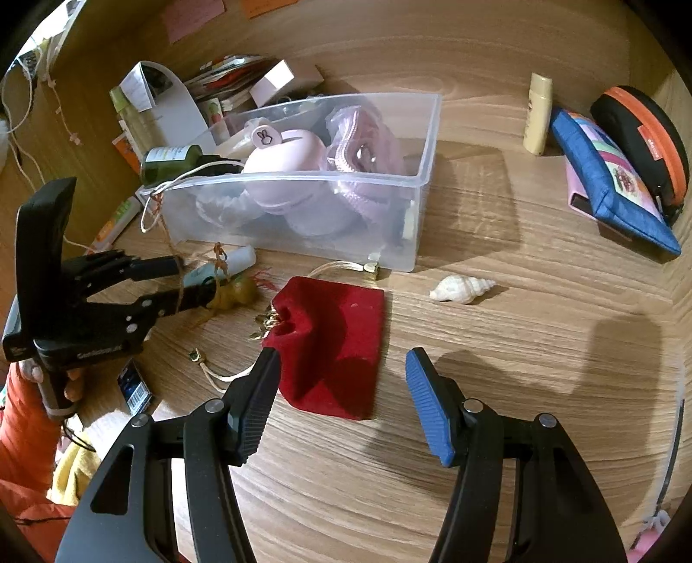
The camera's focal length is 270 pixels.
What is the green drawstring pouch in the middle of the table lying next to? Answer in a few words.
The drawstring pouch is red, not green; it's next to the clear bin.
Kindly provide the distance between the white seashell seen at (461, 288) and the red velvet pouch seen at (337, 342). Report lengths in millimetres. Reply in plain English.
Close to 76 mm.
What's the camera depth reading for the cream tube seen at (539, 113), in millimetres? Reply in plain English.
Somewhere near 183 mm.
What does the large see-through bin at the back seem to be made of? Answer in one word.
Plastic
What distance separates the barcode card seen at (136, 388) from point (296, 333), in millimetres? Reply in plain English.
Straight line: 141 mm.
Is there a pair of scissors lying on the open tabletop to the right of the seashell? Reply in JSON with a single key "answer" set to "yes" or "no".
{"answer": "no"}
